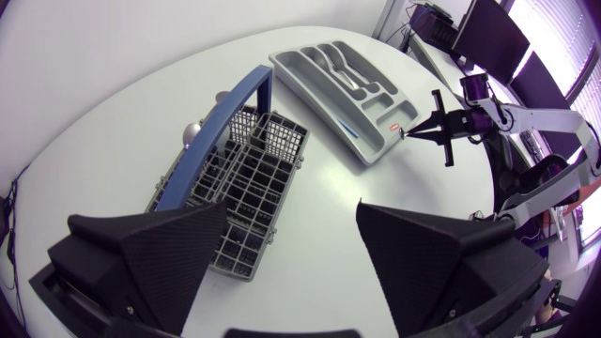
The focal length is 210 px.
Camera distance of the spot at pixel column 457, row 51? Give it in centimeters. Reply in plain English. From the viewpoint of this photo, the spot at pixel column 457, row 51 is 80.7 centimeters away.
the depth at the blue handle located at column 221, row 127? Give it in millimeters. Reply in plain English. The z-distance from the camera to the blue handle located at column 221, row 127 is 164 millimeters.
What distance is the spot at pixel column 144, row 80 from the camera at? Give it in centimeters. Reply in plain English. The spot at pixel column 144, row 80 lies at roughly 47.0 centimeters from the camera.
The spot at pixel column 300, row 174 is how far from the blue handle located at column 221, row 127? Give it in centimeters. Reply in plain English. The real-world distance between the blue handle located at column 221, row 127 and the spot at pixel column 300, row 174 is approximately 25.3 centimeters.
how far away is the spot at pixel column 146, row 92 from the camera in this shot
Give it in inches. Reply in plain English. The z-distance from the camera to the spot at pixel column 146, row 92 is 17.7 inches.
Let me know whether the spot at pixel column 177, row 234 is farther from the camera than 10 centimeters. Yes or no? No
